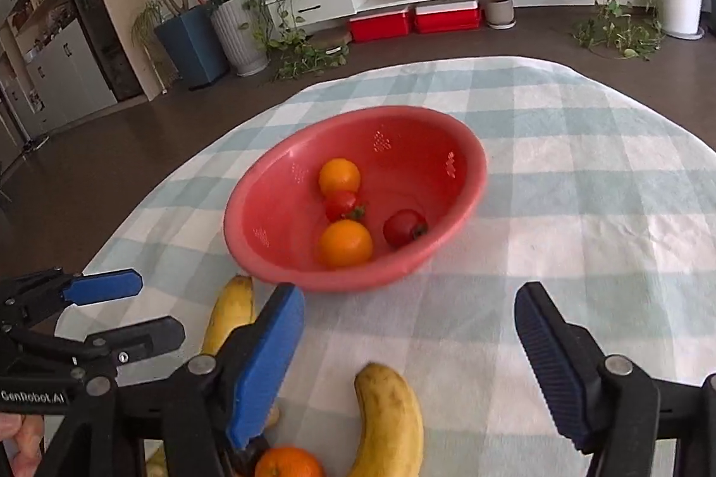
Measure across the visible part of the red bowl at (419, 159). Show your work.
Real size ≈ 18.5 cm
Opposite edges: (227, 244), (485, 158)
Apparent size = sqrt((485 - 227)^2 + (244 - 158)^2) = 272 px
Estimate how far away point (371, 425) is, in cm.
16.7
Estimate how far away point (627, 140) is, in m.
0.325
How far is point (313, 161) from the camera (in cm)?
34.6
